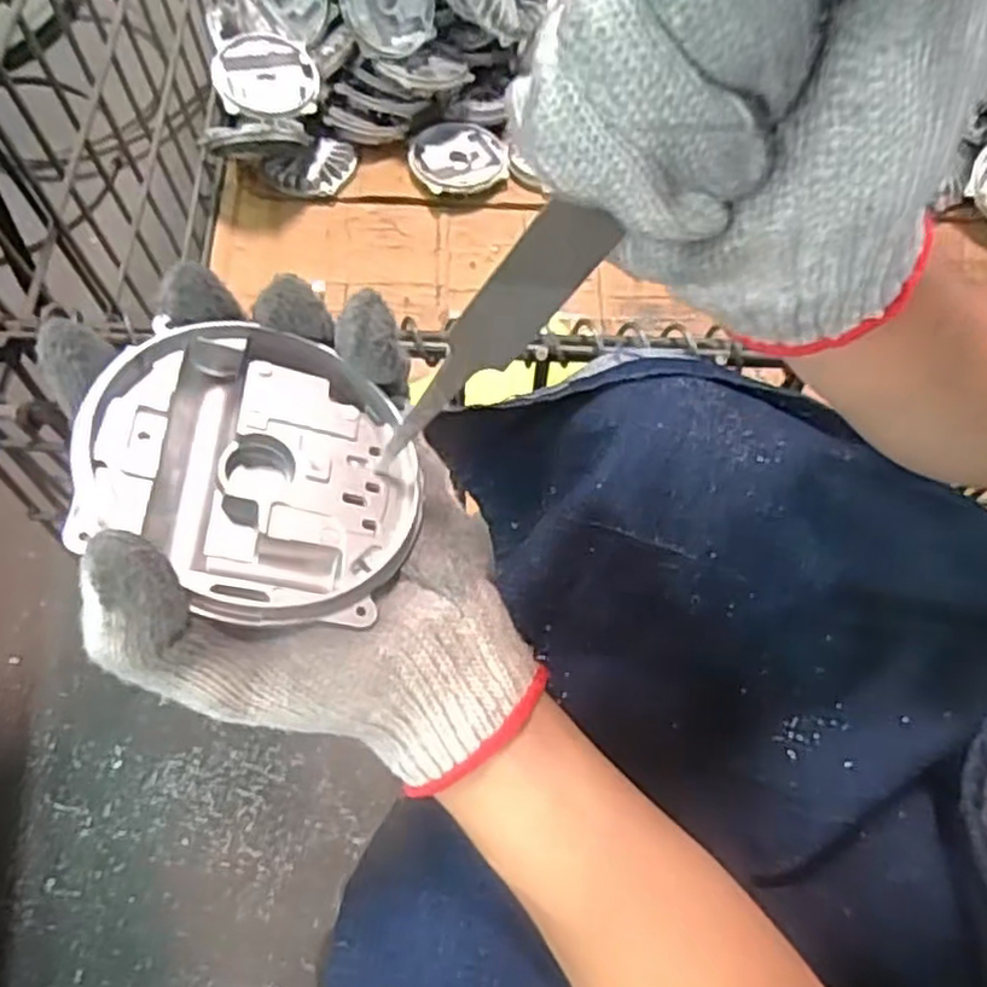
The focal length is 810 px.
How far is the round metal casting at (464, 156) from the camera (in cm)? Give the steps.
Edges: (406, 160), (509, 160)
True span ≈ 11.8 cm
Apparent span = 509 − 406 = 103 px
Distance from the camera = focal length × true span ÷ apparent span = 810 × 11.8 ÷ 103 = 92.8 cm
